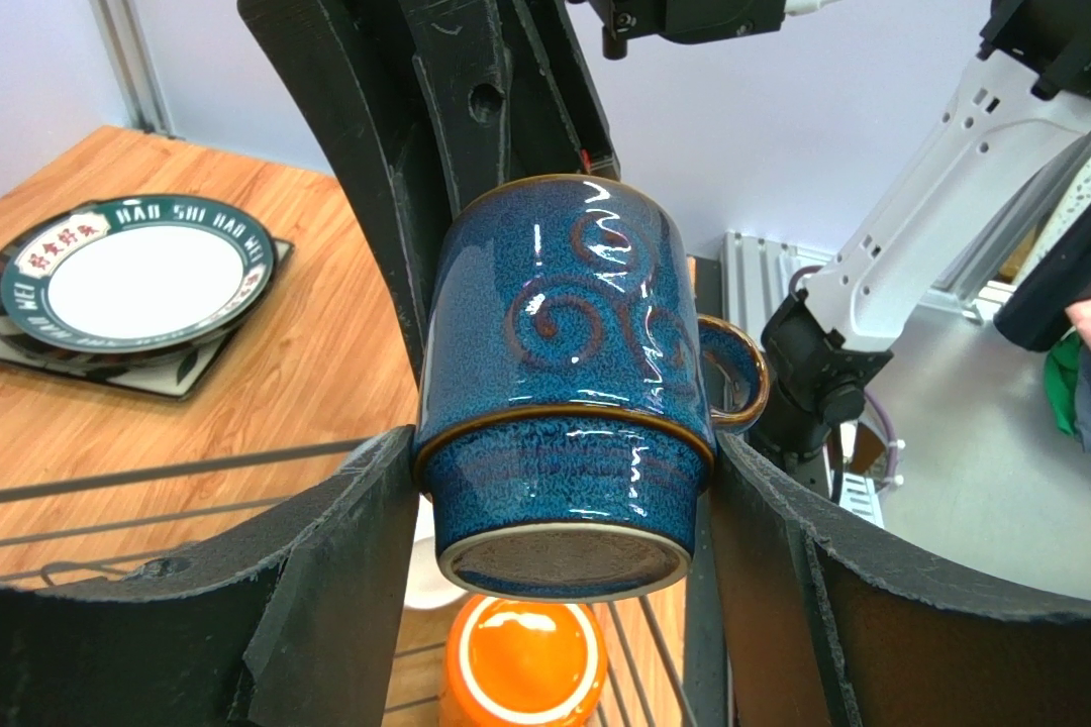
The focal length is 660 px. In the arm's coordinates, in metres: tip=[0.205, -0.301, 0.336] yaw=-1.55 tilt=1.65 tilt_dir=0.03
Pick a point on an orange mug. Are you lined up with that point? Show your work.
Orange mug: at (525, 659)
Spot straight below the gripper: (565, 453)
Gap right in the image ≈ 0.007 m, ignoring height (the point only appears left of the landing spot because of the viewpoint)
Gap up in the image ≈ 0.034 m, ignoring height (the point only appears below the landing spot because of the viewpoint)
Image right, in the arm's axes = (cos(yaw), sin(yaw)) = (cos(-1.55), sin(-1.55)) = (0.021, -1.000)
Image up, in the arm's axes = (-sin(yaw), cos(yaw)) = (1.000, 0.021)
Move = gap right · image right + gap up · image up = 0.007 · (0.021, -1.000) + 0.034 · (1.000, 0.021) = (0.034, -0.006) m
Target = tip + move = (0.205, -0.301) + (0.034, -0.006) = (0.239, -0.307) m
Distance to move = √(0.034² + (-0.006)²) = 0.035 m
Lined up (within 0.02 m)? 0.035 ≥ 0.02, so no
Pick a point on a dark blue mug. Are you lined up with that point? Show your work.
Dark blue mug: at (566, 440)
Spot straight below the gripper: (565, 453)
Gap right in the image ≈ -0.002 m
Gap up in the image ≈ -0.018 m
Image right, in the arm's axes = (cos(yaw), sin(yaw)) = (cos(-1.55), sin(-1.55)) = (0.021, -1.000)
Image up, in the arm's axes = (-sin(yaw), cos(yaw)) = (1.000, 0.021)
Move = gap right · image right + gap up · image up = -0.002 · (0.021, -1.000) + (-0.018) · (1.000, 0.021) = (-0.018, 0.002) m
Target = tip + move = (0.205, -0.301) + (-0.018, 0.002) = (0.187, -0.299) m
Distance to move = √((-0.018)² + 0.002²) = 0.018 m
Lined up (within 0.02 m)? 0.018 < 0.02, so yes
